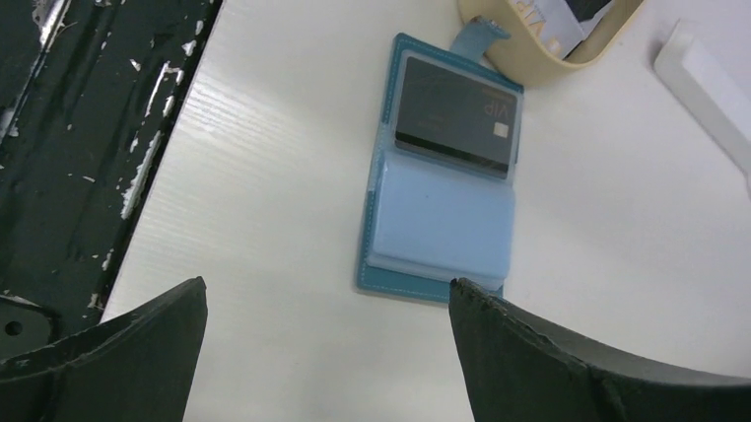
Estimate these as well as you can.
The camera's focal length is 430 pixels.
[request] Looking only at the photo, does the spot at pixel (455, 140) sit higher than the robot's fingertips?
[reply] yes
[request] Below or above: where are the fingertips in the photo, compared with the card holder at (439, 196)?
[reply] below
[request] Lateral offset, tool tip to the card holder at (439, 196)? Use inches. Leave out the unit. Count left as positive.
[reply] -2.6
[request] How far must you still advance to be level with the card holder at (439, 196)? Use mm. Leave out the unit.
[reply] 101
